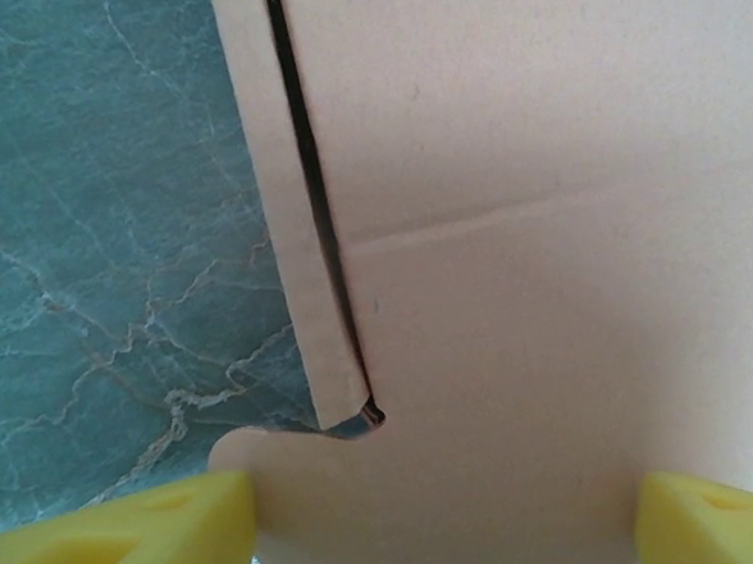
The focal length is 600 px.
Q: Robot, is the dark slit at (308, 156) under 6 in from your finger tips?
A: yep
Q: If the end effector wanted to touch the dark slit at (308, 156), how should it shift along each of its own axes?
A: Go 21 mm to the left, 49 mm up and 22 mm forward.
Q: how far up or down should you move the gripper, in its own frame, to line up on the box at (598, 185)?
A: In the gripper's frame, the vertical correction needed to align with the box at (598, 185) is 43 mm up.
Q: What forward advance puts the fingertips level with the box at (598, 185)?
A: 25 mm along the approach axis.
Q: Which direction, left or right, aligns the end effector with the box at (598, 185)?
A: It's right for the box at (598, 185).
